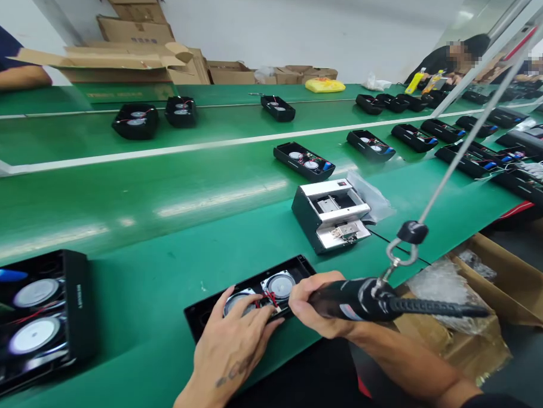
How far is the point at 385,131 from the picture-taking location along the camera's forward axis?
89.5 cm

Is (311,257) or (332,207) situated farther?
(311,257)

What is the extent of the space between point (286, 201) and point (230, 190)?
18.4cm

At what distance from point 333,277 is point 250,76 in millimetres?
3101

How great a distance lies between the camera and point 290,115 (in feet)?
2.91

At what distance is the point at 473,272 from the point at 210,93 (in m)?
1.83

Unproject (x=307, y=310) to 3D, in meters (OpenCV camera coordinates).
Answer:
(0.040, 0.153, 0.205)

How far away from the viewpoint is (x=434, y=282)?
725 mm

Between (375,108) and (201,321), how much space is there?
4.725 feet

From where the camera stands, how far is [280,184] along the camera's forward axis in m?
0.62

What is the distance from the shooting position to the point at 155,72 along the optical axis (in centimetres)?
83.6

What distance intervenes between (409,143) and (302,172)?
0.67 metres

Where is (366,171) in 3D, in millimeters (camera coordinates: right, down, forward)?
(435, -198, 793)

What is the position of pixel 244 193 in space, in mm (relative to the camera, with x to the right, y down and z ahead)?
(-80, -42, 597)

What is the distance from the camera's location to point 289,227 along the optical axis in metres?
0.51

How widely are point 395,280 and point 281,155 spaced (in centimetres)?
58.7

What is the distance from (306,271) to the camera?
37.3cm

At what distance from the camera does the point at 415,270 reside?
424 millimetres

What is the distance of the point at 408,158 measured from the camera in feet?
2.70
